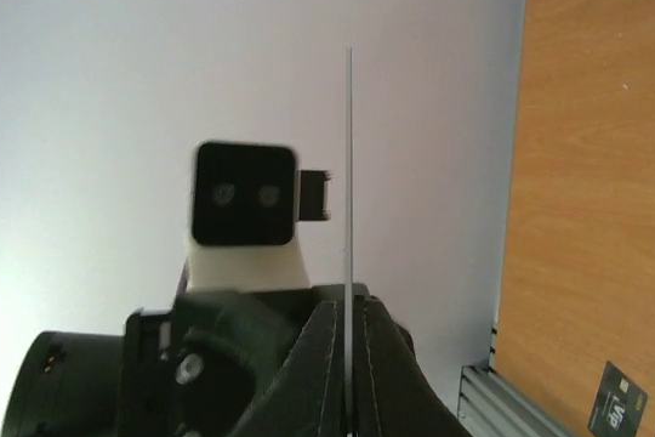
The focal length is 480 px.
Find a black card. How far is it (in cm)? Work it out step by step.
Position in the image: (621, 401)
Endpoints: (594, 401), (642, 415)
Size in the image = √((642 − 594)² + (415 − 401)²) = 50 px
True size ≈ 5.3 cm
Depth = focal length × true size ÷ size in the image = 480 × 5.3 ÷ 50 = 50.9 cm
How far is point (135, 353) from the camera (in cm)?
16.5
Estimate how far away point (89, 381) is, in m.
0.212
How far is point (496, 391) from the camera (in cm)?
68.7
